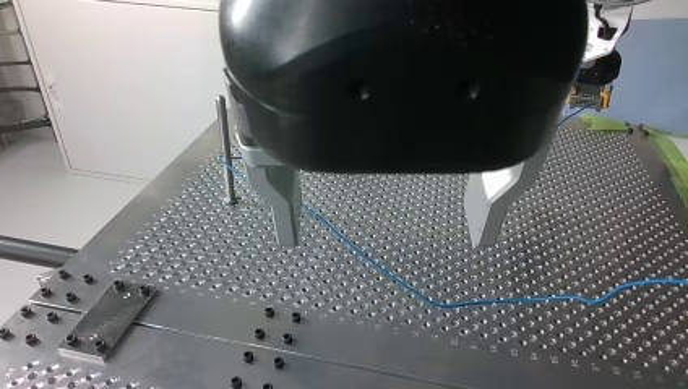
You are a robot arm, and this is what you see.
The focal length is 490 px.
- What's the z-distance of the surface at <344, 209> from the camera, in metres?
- About 0.699m
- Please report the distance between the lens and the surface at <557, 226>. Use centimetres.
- About 69.3cm
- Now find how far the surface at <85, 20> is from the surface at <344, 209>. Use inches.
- About 54.1in
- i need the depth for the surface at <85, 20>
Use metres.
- About 1.592m
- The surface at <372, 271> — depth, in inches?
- About 23.5in
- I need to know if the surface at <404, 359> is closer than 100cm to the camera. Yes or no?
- Yes
